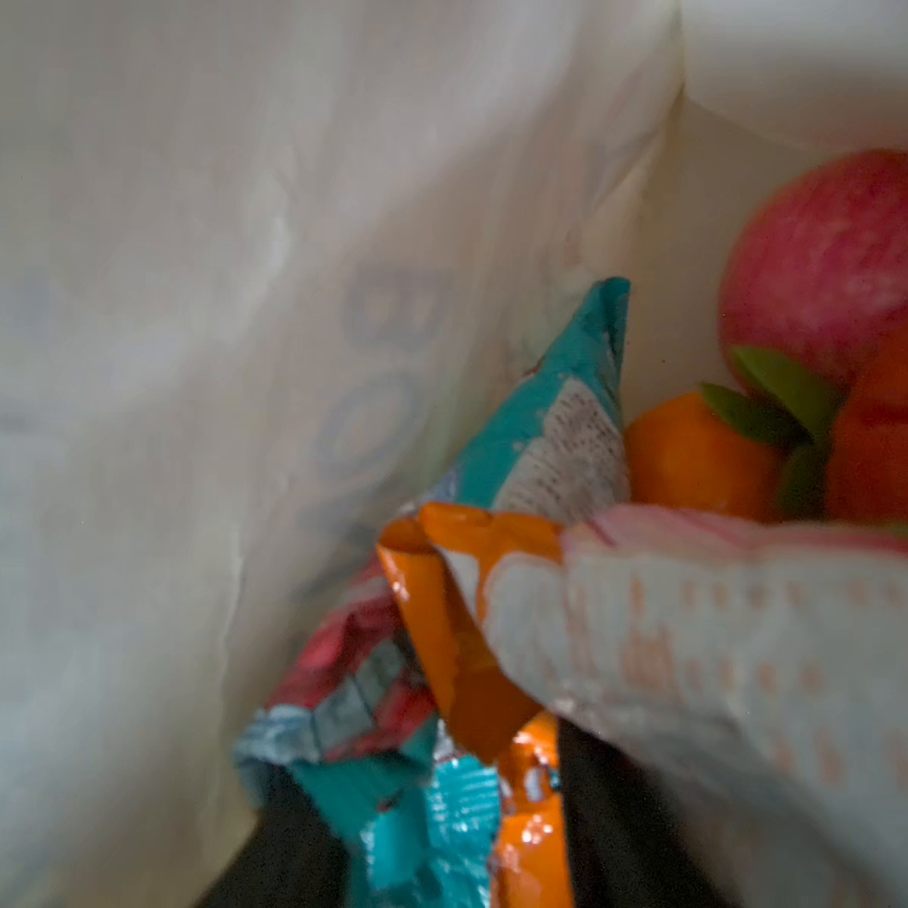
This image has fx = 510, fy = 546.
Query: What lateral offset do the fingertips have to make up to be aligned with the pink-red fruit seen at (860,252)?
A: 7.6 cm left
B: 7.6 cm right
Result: B
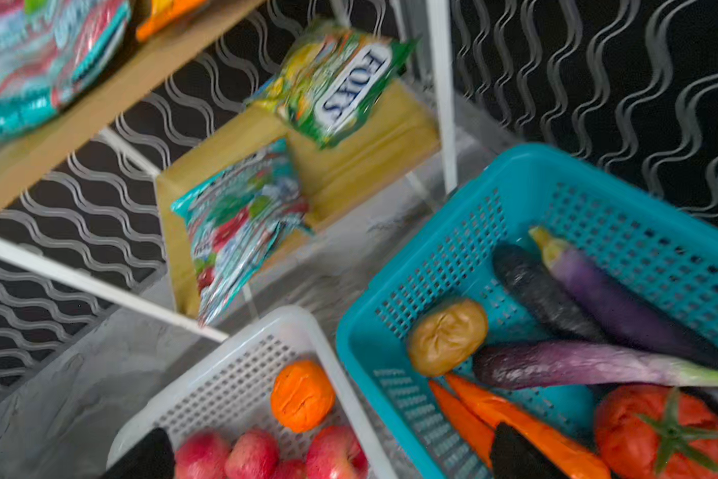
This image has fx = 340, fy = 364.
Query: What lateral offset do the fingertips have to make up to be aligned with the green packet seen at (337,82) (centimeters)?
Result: 0.8 cm right
